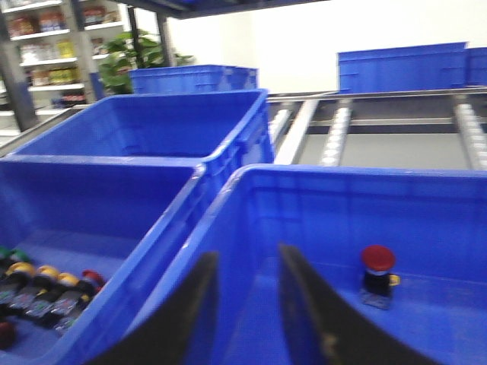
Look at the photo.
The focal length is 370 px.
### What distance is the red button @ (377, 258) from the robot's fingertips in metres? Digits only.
0.373

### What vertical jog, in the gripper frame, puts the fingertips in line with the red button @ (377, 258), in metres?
down by 0.180

